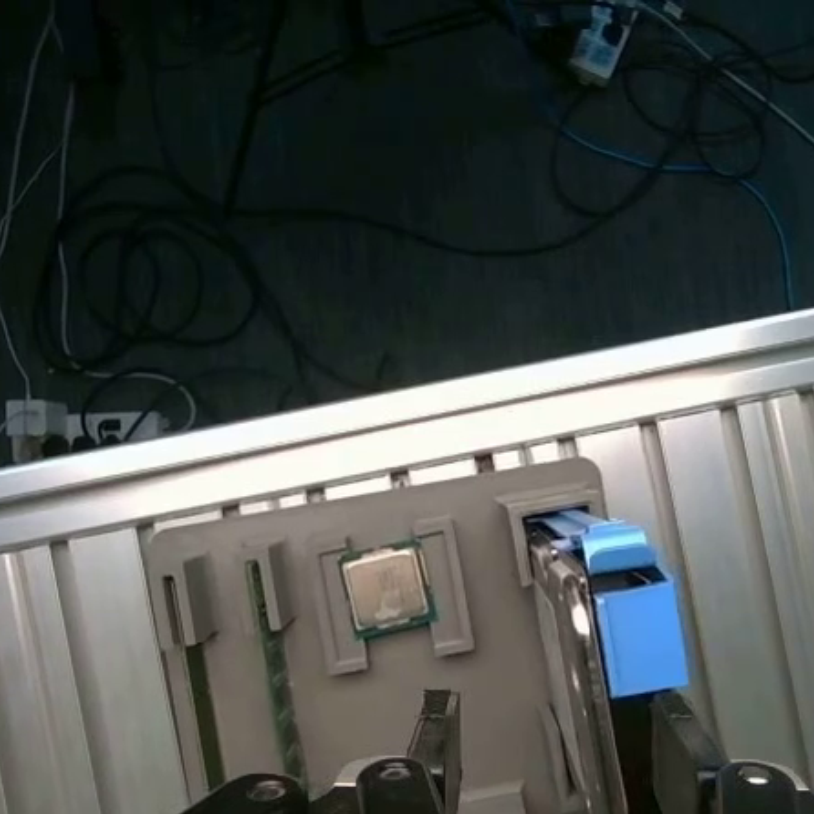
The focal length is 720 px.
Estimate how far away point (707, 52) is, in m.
1.212
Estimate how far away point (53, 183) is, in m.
1.165
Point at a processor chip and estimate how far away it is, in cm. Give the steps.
Pixel: (386, 583)
Edge pixels: (378, 547), (395, 629)
Size in pixels = √((395 − 378)² + (629 − 547)²) = 84 px
Physical size ≈ 3.7 cm
Depth = focal length × physical size / size in pixels = 720 × 3.7 / 84 = 31.7 cm
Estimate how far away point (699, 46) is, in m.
1.212
